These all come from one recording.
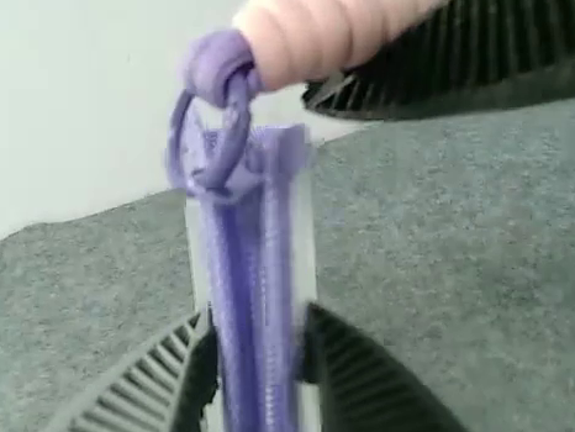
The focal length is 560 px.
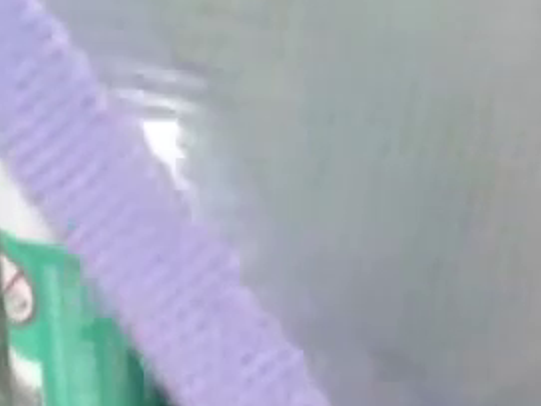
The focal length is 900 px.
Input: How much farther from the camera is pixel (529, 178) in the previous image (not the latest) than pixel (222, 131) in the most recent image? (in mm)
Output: 333
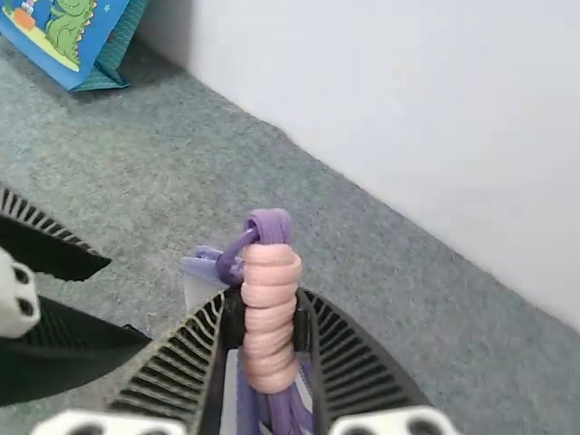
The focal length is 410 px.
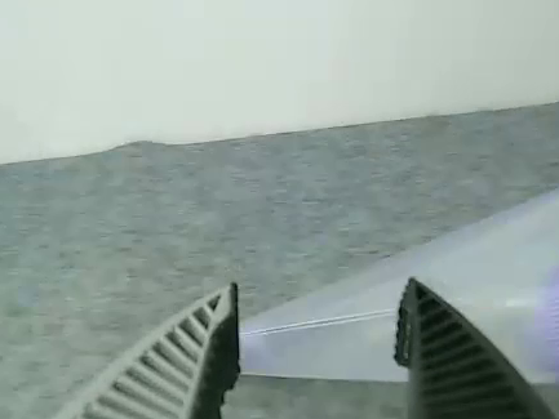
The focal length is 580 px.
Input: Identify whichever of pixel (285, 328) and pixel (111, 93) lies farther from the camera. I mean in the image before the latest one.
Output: pixel (111, 93)
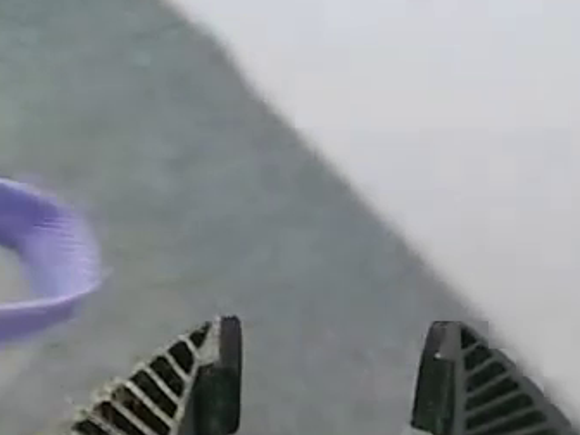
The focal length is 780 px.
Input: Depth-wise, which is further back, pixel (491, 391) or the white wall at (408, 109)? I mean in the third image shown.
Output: white wall at (408, 109)
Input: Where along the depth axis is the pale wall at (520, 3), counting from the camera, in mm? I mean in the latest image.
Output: 406
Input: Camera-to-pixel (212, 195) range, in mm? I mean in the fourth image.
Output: 468
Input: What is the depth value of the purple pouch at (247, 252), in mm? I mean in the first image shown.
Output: 119
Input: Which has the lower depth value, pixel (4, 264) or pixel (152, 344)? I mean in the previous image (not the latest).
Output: pixel (152, 344)
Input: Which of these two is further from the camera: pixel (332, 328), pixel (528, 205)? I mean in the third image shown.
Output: pixel (528, 205)
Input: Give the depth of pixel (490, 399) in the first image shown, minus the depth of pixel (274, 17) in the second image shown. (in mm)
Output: 188
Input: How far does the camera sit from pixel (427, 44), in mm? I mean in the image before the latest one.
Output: 505
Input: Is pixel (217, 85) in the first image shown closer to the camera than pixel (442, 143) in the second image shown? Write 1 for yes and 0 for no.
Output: 1
